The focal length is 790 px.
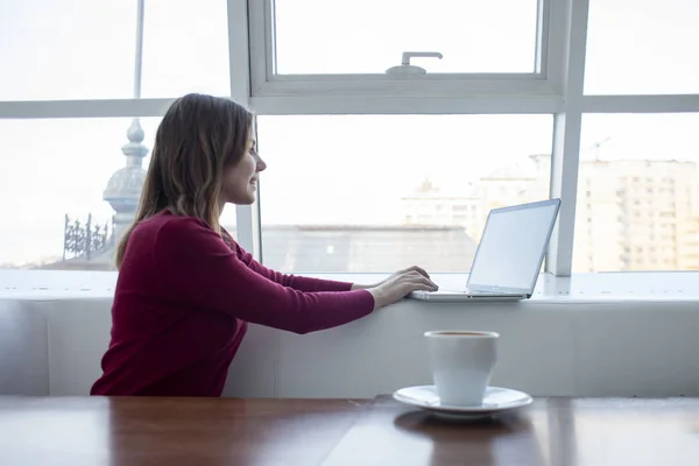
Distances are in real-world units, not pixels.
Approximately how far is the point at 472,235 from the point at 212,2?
114 cm

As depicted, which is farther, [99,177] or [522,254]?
[99,177]

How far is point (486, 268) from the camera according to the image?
2217 mm

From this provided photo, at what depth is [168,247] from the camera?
1.62 metres

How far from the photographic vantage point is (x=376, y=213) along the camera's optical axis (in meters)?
2.66

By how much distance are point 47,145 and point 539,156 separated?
167 cm

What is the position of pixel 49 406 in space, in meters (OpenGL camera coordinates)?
(-0.41, -0.24, -1.09)

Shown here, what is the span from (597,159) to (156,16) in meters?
1.51

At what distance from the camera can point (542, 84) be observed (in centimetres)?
251

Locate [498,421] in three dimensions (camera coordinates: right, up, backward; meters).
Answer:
(0.17, -0.22, -0.92)

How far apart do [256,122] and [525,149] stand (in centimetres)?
89

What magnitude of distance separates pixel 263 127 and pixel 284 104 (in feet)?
0.47

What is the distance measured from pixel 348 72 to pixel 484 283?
84 cm

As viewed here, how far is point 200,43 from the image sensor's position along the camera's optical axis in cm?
257

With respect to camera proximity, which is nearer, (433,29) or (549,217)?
(549,217)

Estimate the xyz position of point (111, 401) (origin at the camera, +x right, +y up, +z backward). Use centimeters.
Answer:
(-33, -23, -110)

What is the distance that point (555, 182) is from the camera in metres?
2.57

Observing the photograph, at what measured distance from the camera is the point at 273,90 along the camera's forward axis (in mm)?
2557

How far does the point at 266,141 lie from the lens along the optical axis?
104 inches

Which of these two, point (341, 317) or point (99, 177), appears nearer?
point (341, 317)

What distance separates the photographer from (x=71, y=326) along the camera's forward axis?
6.73ft
